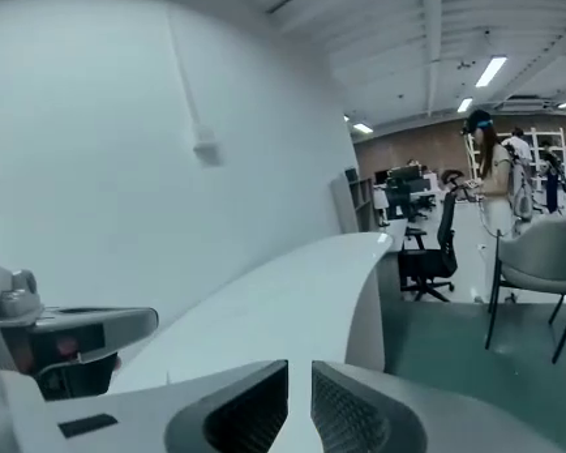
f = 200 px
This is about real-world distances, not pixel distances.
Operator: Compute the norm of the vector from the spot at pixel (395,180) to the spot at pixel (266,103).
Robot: 296.9 centimetres
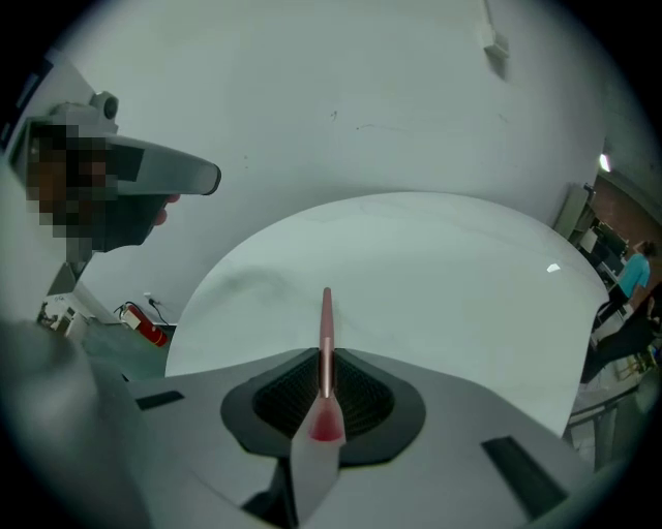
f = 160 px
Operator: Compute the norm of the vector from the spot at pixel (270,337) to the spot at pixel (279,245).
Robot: 16.2 centimetres
